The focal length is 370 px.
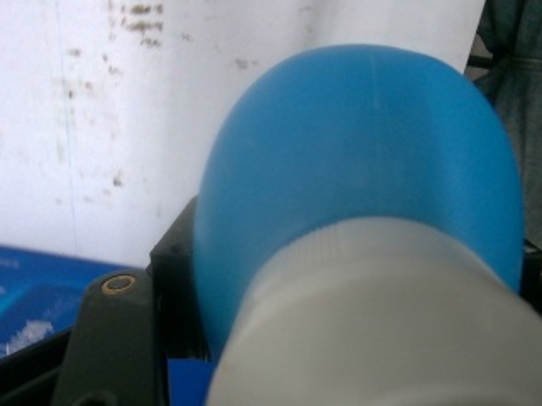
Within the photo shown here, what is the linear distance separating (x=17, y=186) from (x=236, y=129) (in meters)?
0.320

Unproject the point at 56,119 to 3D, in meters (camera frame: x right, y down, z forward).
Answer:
(-0.171, -0.067, 0.304)

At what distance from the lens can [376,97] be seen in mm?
80

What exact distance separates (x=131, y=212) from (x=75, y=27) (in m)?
0.147

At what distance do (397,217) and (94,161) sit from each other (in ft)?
0.975

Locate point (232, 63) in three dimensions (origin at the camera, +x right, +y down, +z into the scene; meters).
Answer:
(-0.028, -0.104, 0.274)

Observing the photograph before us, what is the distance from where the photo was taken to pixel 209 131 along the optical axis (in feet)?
0.966

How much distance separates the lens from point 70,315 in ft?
0.906

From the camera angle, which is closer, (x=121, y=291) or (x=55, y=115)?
(x=121, y=291)

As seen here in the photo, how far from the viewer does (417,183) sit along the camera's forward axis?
0.075 meters

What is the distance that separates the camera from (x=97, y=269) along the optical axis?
1.099 ft

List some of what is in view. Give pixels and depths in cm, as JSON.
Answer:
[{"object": "white cap", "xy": [395, 330], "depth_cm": 5.1}]

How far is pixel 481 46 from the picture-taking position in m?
0.397

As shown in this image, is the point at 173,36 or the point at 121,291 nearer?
the point at 121,291

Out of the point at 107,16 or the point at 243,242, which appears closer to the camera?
the point at 243,242

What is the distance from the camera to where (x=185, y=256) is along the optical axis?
0.094m

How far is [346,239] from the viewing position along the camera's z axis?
2.61 inches

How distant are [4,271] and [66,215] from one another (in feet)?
0.209
